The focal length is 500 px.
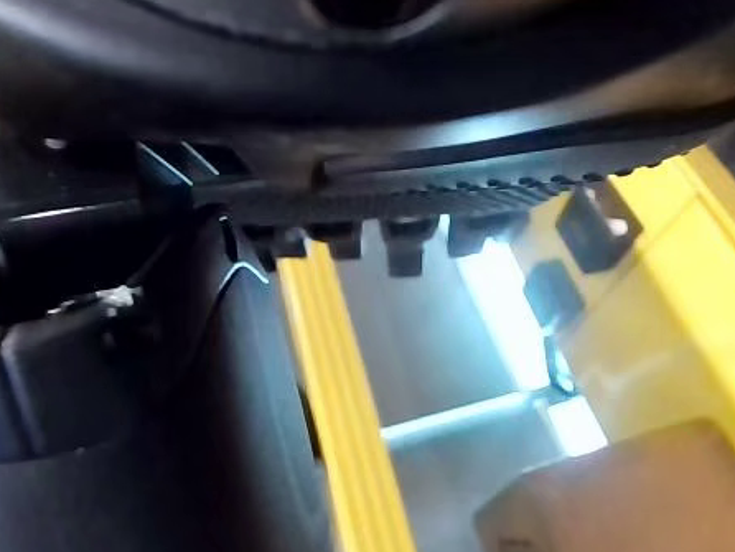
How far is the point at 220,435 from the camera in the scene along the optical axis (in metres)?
0.06

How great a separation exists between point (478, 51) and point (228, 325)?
43mm

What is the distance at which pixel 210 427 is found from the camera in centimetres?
5.9

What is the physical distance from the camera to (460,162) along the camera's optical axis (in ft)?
0.21

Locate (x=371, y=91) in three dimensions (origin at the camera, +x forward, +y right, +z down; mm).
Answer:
(54, 0, -19)

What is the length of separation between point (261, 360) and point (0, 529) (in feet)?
0.12

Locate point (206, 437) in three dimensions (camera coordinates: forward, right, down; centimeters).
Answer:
(5.8, -2.0, 2.0)

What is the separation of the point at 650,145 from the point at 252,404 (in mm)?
60

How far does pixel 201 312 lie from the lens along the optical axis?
0.06 metres

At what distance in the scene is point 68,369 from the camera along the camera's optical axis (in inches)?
1.88

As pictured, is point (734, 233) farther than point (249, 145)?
Yes

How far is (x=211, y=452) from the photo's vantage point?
0.06 meters

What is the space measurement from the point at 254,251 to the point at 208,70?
3.8cm

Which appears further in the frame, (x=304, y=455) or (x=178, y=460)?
(x=304, y=455)

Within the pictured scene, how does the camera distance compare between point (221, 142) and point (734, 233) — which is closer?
point (221, 142)

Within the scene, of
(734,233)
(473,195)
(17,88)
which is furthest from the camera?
(734,233)

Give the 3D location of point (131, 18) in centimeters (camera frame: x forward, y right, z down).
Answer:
(4.9, -2.4, -2.6)

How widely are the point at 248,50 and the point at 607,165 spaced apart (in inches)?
1.84

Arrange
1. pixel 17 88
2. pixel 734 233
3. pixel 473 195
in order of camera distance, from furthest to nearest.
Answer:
pixel 734 233 → pixel 473 195 → pixel 17 88

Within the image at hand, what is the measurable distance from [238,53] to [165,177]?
20mm

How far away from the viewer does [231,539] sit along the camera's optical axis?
2.40 inches

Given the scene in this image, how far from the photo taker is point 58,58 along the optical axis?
0.161ft

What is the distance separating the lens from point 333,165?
0.211 ft
